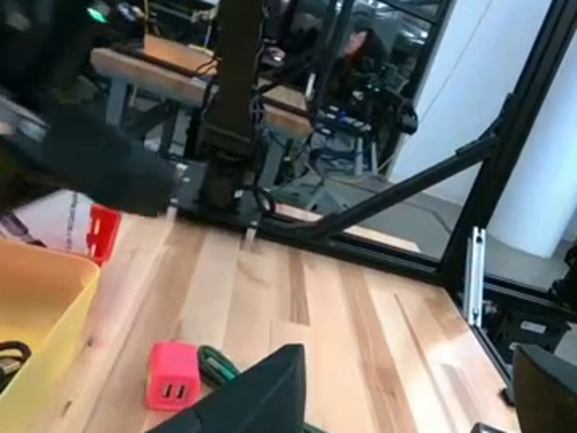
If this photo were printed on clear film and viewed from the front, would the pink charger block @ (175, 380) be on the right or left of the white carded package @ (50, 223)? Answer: right
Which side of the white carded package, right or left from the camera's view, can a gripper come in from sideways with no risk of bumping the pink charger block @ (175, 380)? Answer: left
